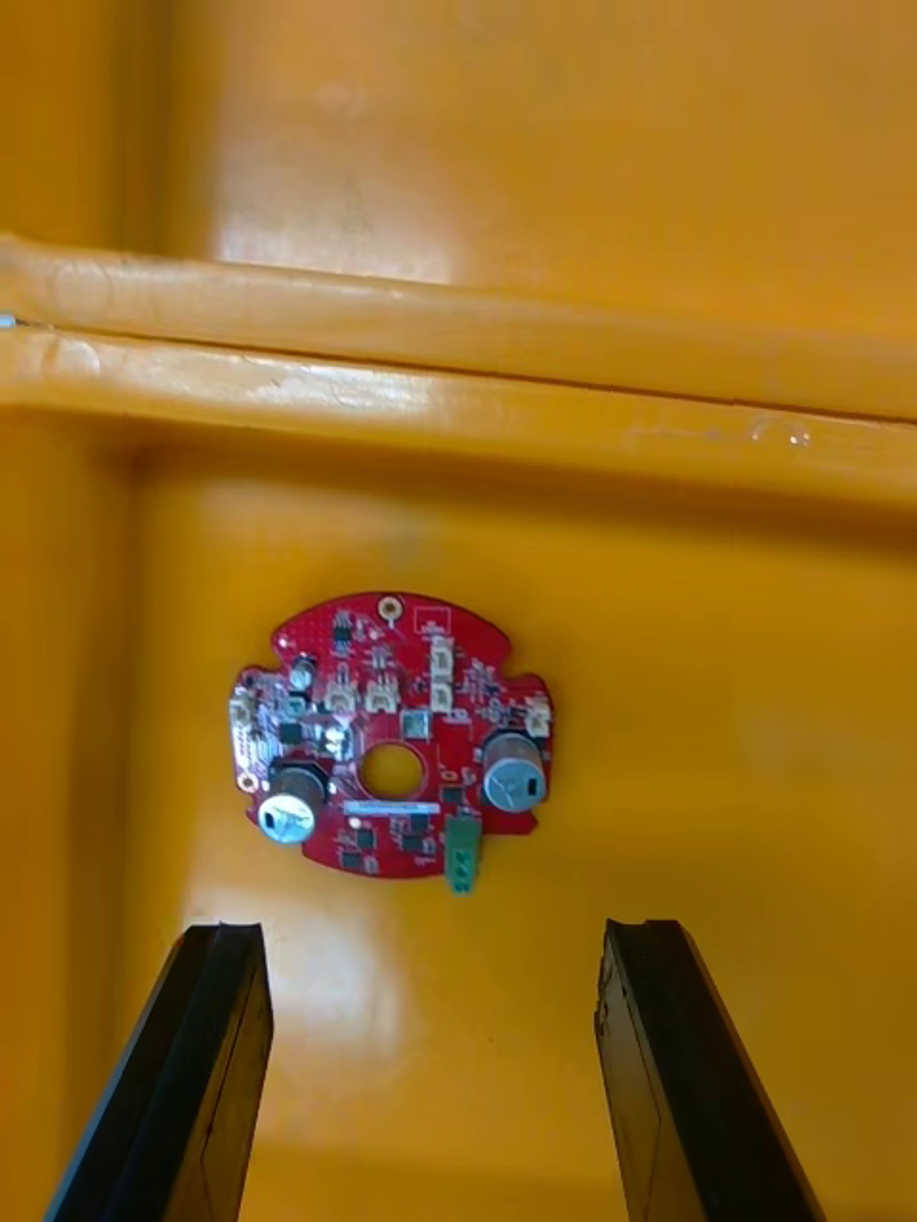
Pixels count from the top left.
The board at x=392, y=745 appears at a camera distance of 21.6cm.
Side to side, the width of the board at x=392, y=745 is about 9.0cm.
